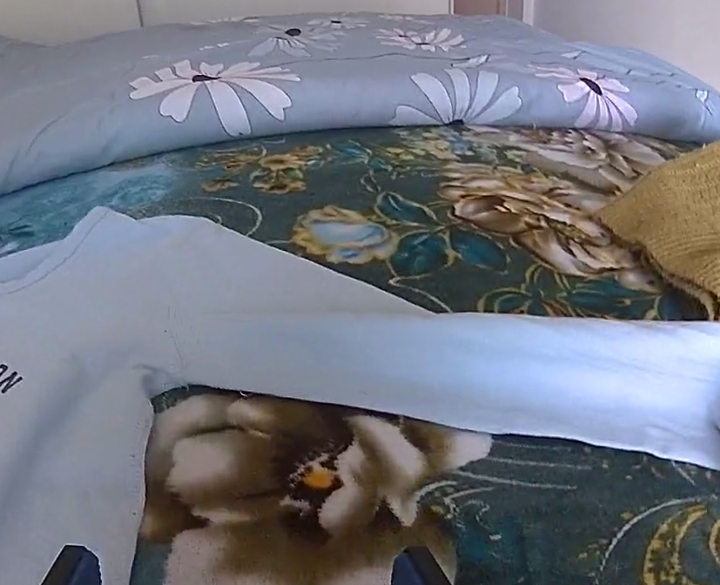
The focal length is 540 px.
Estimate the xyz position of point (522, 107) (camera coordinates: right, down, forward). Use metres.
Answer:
(0.200, -0.226, 0.593)

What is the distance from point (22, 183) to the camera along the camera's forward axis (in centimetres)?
47.9

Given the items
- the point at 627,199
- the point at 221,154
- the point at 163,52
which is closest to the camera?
the point at 627,199

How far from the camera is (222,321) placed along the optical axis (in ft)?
0.885

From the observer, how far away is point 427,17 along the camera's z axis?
4.405 ft

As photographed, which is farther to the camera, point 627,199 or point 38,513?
point 627,199

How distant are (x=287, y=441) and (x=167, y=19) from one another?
1.740m

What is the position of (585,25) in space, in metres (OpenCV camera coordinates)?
(1.340, -1.569, 2.590)

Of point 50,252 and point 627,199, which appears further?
point 627,199

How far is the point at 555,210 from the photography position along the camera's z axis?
428mm

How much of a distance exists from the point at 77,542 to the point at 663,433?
0.884 feet

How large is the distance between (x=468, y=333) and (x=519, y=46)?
2.529 feet

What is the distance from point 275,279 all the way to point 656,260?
0.828ft

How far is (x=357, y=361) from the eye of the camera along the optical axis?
0.245 m

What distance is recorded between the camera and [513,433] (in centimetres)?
23.1

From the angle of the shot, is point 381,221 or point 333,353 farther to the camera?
point 381,221

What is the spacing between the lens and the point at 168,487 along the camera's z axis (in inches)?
7.76

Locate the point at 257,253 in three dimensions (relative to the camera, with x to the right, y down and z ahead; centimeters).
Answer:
(-6.4, -2.5, 33.3)

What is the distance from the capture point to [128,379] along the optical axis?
0.823 ft

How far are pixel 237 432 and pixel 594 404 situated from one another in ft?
0.547

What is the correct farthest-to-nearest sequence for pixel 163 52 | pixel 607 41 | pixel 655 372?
1. pixel 607 41
2. pixel 163 52
3. pixel 655 372

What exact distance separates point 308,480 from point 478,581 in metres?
0.080

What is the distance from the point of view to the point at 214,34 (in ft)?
3.383
